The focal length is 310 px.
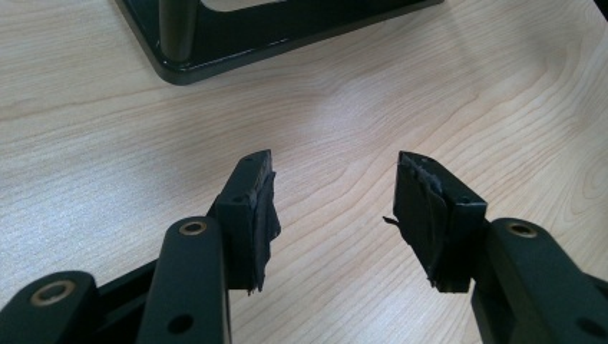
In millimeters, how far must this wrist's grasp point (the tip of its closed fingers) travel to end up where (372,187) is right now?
92

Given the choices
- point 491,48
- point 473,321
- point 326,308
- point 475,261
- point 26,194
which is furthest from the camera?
point 491,48

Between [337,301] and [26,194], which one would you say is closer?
[26,194]

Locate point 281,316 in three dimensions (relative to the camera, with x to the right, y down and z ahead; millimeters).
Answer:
(-11, 72, 155)

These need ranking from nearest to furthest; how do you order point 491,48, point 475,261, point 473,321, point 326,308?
point 475,261 → point 326,308 → point 473,321 → point 491,48

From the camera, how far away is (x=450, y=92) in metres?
0.254

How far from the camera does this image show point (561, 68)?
1.107 ft

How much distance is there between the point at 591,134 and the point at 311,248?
342 millimetres

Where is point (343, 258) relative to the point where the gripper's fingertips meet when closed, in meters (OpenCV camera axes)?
(0.012, 0.047, 0.064)

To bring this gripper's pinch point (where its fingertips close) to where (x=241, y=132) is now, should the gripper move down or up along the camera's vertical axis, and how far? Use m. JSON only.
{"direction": "up", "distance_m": 0.024}

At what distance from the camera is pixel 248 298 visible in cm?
15.1

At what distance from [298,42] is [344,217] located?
115mm

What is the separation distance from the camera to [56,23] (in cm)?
15.3

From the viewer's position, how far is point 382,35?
24.1 centimetres

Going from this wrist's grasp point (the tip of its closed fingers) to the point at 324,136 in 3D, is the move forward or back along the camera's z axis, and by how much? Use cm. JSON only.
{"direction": "forward", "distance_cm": 8.3}

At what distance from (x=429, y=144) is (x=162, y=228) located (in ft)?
0.603

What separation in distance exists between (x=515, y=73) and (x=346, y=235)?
0.253 m

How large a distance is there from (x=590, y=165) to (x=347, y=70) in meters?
0.274

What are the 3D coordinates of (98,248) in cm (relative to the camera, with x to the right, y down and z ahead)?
(-8.9, 3.3, 13.4)

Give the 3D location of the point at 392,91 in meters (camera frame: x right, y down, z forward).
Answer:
(0.064, -0.060, 0.228)

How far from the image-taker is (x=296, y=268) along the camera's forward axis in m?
0.164

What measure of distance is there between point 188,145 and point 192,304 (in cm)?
12.3

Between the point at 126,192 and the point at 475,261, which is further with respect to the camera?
the point at 126,192

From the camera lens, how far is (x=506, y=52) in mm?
304

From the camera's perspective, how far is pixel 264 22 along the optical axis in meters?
0.189

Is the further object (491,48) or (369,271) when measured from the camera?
(491,48)

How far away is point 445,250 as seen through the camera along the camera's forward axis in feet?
0.250
